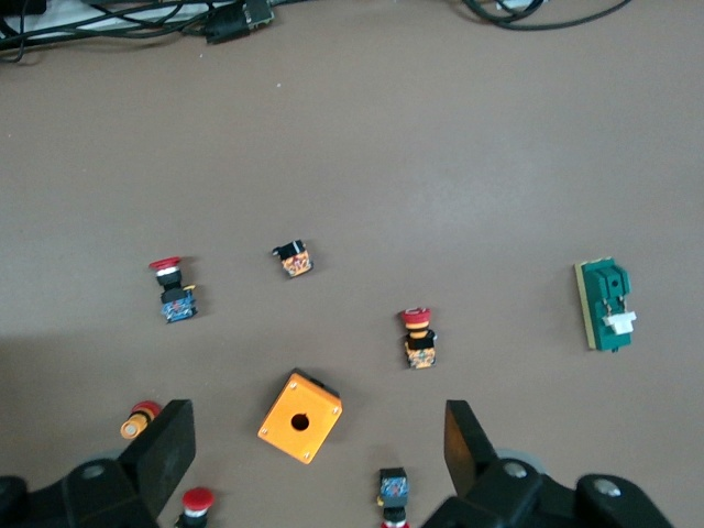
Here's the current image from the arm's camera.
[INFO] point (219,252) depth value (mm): 553
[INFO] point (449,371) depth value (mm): 578
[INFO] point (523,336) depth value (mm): 584
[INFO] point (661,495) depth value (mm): 604
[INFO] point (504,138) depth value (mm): 576
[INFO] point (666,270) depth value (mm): 597
